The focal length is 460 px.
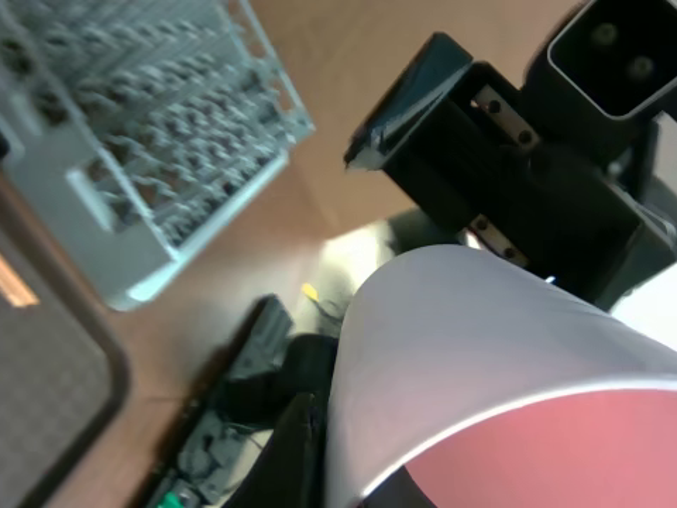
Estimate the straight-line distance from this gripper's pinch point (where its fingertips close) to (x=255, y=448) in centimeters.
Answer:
47.7

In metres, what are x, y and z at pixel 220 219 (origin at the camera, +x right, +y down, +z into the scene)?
(-0.154, -0.045, 0.591)

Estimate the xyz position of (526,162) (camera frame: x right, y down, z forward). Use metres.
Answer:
(0.083, -0.040, 0.205)

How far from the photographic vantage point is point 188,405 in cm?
48.7

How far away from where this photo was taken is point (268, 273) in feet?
2.344

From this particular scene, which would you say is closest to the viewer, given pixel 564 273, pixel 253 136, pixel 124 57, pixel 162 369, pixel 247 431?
pixel 564 273

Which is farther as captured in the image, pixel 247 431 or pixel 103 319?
pixel 247 431

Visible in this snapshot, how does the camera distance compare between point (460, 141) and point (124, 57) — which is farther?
point (124, 57)

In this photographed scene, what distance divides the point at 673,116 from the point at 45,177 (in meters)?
0.426

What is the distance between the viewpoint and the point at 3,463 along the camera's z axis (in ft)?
1.030

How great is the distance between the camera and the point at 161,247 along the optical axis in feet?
1.276

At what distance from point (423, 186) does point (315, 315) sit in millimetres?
609

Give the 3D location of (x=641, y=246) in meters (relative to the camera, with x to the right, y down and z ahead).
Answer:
(0.118, -0.003, 0.182)

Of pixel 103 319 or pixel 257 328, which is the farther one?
pixel 257 328

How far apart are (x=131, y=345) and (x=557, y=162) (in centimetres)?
40.8

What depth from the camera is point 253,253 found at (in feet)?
2.279

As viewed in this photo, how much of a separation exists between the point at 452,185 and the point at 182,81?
52.4cm

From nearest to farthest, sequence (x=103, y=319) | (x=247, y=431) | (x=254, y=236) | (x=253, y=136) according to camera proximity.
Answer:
(x=103, y=319)
(x=247, y=431)
(x=254, y=236)
(x=253, y=136)

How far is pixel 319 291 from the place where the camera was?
85.3 cm

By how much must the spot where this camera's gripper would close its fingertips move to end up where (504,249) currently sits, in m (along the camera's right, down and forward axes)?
(0.084, -0.036, 0.129)

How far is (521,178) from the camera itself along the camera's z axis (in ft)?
0.688

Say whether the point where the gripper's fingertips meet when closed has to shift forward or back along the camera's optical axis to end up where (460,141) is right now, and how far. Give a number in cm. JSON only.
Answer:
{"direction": "forward", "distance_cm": 12.0}

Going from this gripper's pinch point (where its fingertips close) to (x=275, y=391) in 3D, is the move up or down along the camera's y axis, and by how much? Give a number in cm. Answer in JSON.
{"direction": "down", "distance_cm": 9.8}

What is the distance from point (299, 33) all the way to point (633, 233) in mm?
772

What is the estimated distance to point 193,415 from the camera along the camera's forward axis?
1.582 ft

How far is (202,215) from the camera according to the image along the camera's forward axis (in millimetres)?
585

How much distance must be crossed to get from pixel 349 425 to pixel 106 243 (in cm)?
38.5
